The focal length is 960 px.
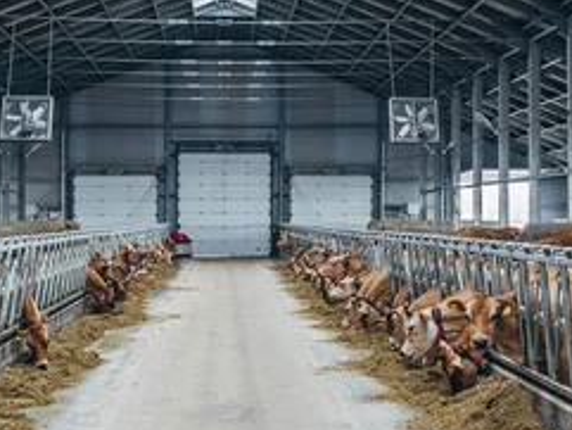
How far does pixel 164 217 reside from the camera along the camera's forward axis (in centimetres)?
3937

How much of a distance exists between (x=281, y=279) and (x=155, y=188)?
15020mm

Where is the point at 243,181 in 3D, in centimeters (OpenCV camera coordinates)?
(-180, -139, 3998)

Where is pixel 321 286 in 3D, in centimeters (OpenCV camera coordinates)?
(67, 137, 1872)

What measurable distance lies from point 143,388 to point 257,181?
3115 cm

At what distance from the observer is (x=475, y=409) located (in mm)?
7499

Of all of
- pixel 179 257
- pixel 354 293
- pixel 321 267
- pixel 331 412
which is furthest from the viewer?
pixel 179 257

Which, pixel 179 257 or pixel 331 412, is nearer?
pixel 331 412

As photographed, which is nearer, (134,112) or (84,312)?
(84,312)

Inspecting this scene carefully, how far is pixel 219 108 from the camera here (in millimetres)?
40037

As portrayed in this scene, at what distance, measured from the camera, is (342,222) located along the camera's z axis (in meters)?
40.5

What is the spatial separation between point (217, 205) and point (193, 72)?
5584 mm

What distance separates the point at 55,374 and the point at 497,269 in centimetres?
442

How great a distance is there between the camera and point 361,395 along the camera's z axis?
8758 mm

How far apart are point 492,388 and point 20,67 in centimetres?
3033

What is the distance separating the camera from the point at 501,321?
28.8ft

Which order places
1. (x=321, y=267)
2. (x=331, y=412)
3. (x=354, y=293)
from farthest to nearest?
1. (x=321, y=267)
2. (x=354, y=293)
3. (x=331, y=412)

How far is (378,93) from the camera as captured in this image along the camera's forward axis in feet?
134

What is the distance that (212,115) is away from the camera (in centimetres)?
4006

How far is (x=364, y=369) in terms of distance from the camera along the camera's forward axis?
400 inches

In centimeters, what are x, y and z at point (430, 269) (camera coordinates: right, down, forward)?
(185, 70, 1250)

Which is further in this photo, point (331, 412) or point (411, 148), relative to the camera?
point (411, 148)

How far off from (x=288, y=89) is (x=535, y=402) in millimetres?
33579
